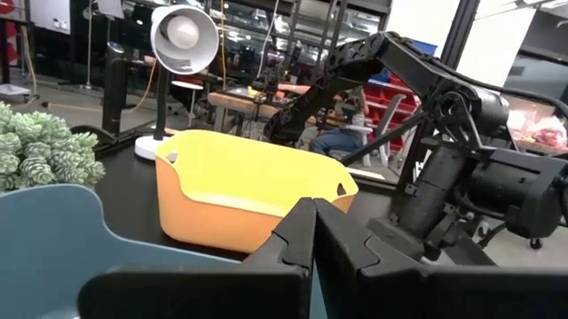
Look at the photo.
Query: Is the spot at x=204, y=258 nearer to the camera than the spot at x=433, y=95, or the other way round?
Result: the spot at x=204, y=258
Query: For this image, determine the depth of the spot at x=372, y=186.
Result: 0.867 m
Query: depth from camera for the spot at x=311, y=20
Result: 3.667 m
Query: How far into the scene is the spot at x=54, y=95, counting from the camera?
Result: 4.621 m
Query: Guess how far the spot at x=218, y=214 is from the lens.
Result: 0.390 m
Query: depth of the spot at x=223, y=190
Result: 0.563 m
